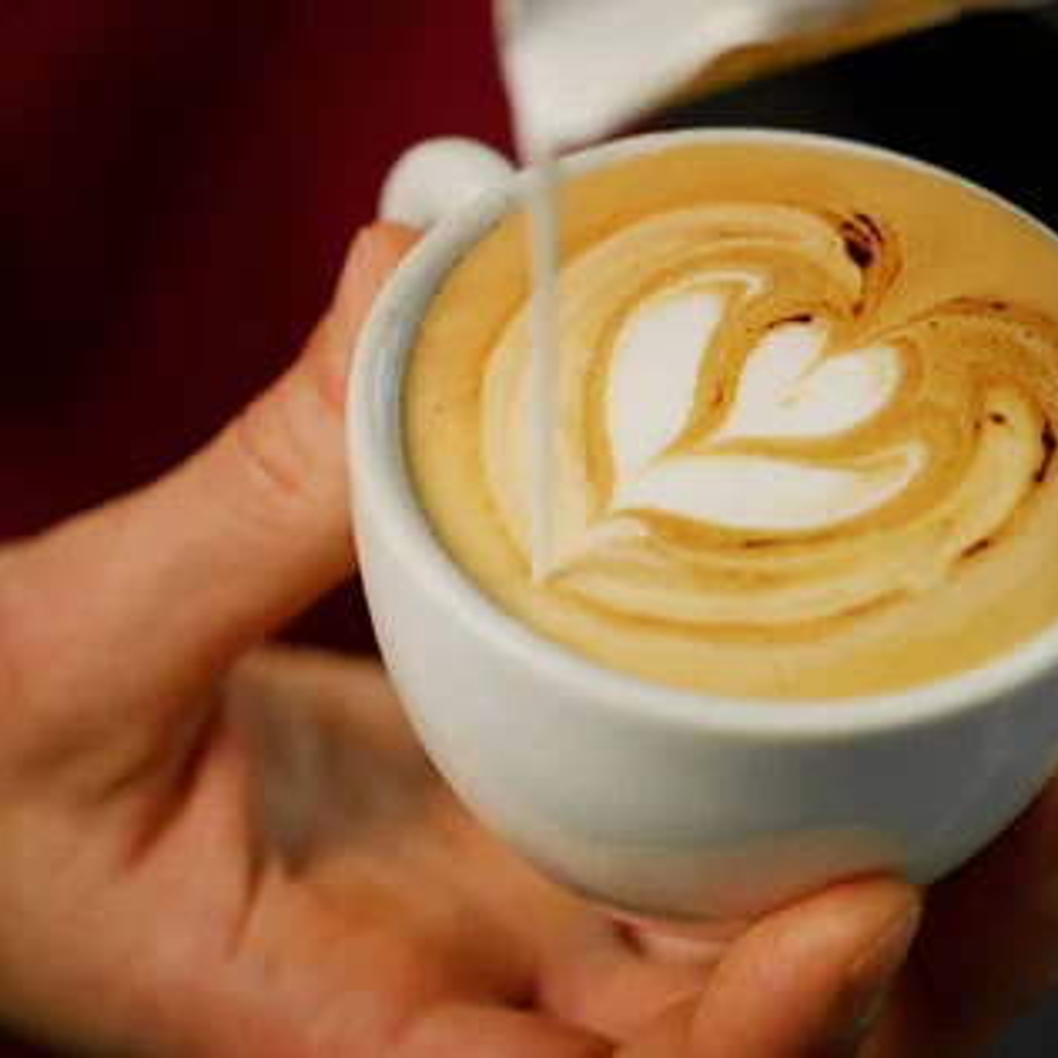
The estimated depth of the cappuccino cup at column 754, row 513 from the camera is 12.8 in.
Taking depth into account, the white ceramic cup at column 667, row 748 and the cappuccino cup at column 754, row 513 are 1.4 in apart.
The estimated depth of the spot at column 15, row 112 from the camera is 17.8 in.
